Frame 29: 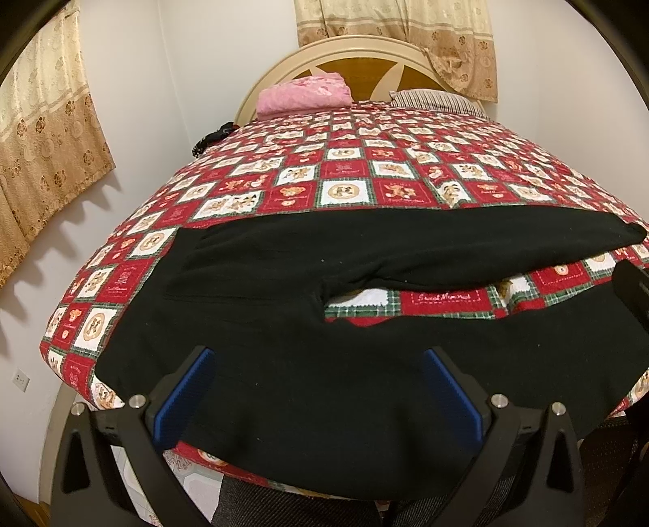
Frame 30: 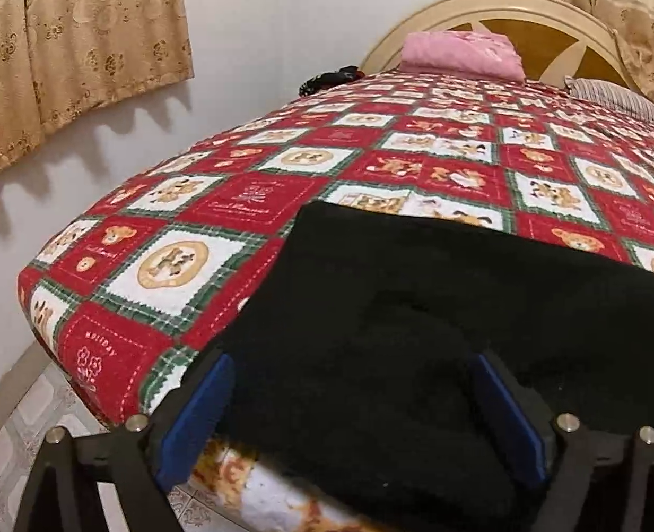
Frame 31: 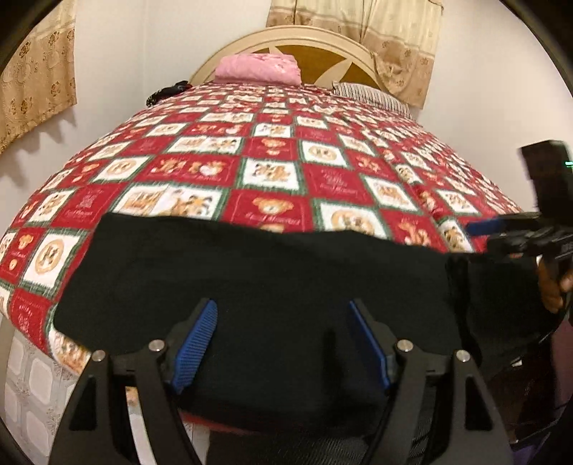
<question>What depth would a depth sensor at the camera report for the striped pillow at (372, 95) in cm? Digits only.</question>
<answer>122.0</answer>
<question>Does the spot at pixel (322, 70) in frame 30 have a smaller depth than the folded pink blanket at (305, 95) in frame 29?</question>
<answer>no</answer>
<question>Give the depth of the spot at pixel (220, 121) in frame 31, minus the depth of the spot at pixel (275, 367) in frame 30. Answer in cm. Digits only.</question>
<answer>33.9</answer>
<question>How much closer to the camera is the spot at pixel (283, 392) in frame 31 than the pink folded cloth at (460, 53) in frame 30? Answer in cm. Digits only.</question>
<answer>99.5</answer>
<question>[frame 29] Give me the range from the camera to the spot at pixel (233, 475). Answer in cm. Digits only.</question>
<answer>13.3</answer>
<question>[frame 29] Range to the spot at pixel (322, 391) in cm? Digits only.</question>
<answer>15.8</answer>
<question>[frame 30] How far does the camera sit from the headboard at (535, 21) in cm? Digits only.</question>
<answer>106.9</answer>
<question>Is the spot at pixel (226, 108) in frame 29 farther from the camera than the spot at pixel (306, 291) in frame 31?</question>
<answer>yes</answer>
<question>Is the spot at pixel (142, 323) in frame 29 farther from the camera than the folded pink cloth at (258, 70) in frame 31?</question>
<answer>no</answer>
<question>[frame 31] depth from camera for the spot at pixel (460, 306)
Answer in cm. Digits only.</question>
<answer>15.2</answer>
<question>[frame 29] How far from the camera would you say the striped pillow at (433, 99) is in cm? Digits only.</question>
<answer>111.6</answer>
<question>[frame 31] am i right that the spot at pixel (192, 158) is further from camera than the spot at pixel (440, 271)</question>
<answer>yes</answer>
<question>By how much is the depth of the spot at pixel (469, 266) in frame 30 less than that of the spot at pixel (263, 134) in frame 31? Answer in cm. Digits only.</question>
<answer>25.9</answer>
